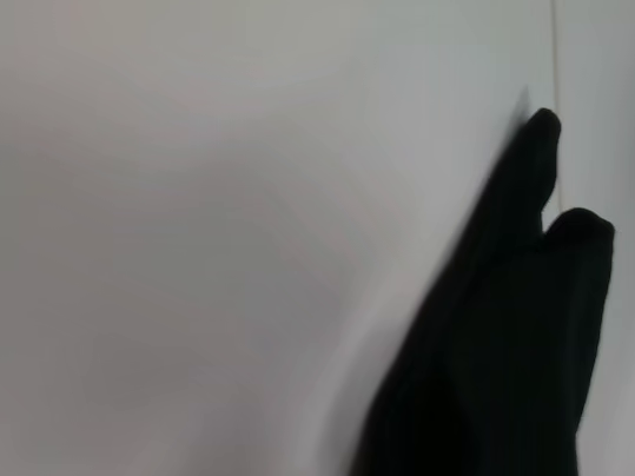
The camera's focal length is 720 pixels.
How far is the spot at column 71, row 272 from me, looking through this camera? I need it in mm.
That's 99 mm.
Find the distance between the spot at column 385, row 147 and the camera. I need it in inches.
The spot at column 385, row 147 sits about 7.3 in away.
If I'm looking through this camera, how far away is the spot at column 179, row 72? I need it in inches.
About 4.5 in.
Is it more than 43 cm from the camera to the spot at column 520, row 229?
No
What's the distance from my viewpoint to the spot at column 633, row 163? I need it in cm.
60.5 cm from the camera.
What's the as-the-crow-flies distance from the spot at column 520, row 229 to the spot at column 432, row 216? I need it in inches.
Just about 3.0 in.
